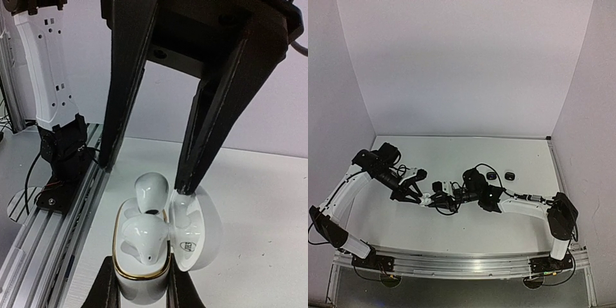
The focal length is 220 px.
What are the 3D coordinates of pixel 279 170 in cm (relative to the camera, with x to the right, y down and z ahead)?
(33.8, 4.3, 52.7)

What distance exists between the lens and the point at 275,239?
0.365m

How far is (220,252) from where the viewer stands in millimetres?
349

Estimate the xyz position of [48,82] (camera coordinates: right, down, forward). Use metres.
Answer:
(-0.160, -0.109, 0.298)

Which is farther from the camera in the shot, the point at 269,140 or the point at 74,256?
the point at 269,140

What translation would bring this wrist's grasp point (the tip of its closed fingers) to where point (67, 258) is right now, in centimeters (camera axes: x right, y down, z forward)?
(-13.9, 12.4, 23.0)

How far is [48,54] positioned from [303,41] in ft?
1.733

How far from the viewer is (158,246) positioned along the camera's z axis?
0.075 m

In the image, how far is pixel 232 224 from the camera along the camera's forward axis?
15.60 inches

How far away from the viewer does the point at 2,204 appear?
1.264 feet

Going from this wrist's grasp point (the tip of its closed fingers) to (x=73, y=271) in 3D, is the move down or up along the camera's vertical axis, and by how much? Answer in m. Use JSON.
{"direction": "down", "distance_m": 0.139}

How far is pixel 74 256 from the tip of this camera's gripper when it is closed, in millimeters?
295

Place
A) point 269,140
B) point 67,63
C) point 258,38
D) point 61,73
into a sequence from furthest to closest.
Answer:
point 269,140
point 67,63
point 61,73
point 258,38

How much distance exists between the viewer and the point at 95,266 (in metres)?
0.321

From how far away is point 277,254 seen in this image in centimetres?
33.9

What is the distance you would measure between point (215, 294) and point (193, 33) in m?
0.346

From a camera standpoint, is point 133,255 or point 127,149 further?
point 127,149

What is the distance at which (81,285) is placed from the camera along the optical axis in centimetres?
29.0

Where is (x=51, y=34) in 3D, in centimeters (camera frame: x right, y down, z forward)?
(-14.9, -17.7, 26.7)

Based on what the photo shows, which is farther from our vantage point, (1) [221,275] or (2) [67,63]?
(2) [67,63]

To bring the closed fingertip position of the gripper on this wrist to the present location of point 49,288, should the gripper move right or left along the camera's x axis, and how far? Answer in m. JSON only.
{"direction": "left", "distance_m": 0.158}

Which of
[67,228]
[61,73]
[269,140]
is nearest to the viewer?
[61,73]

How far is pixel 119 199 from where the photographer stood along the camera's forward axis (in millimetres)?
438

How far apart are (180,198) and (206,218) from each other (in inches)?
0.61

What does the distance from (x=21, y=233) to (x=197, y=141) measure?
39.5 centimetres

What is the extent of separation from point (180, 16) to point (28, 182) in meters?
0.481

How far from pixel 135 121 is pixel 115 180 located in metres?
0.180
